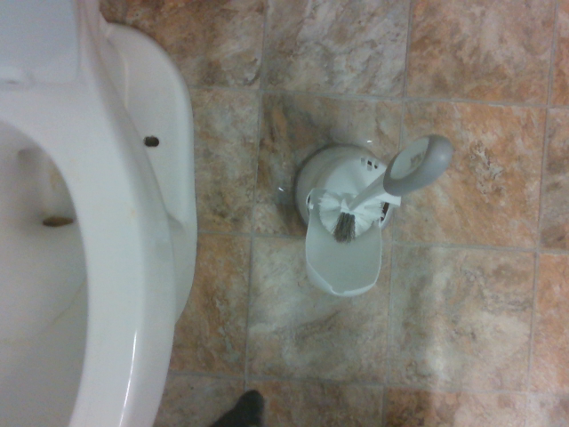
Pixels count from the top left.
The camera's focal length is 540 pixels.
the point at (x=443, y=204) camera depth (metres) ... 0.739
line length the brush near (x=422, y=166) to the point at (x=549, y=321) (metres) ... 0.517
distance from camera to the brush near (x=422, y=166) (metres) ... 0.341
